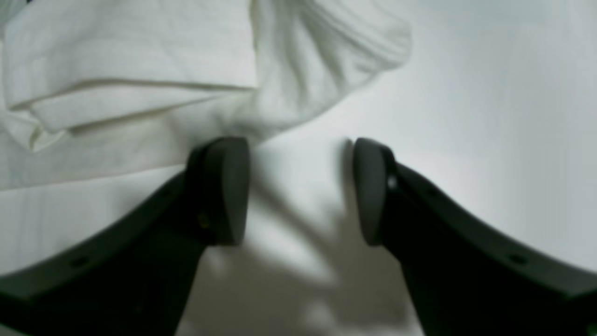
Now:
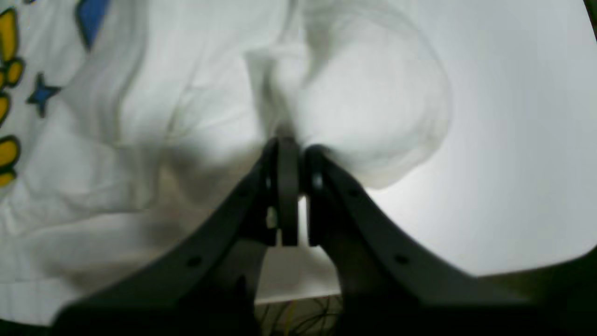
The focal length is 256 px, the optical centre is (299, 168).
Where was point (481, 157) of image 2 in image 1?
out of view
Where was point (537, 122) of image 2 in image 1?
out of view
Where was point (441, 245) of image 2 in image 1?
out of view
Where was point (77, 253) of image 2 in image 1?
out of view
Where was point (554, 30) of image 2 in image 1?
out of view
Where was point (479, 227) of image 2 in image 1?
out of view
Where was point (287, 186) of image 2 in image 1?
moved
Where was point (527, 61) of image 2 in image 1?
out of view
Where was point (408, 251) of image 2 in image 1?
on the gripper
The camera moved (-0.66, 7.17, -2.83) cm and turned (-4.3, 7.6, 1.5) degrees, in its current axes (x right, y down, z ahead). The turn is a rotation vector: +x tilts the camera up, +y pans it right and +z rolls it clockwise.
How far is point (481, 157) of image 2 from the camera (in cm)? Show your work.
Match in image 1: out of view, so can't triangulate
Depth by eye ≈ 15.3 cm
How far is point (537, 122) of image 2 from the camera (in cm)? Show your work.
Match in image 1: out of view, so can't triangulate
Depth by eye ≈ 15.3 cm
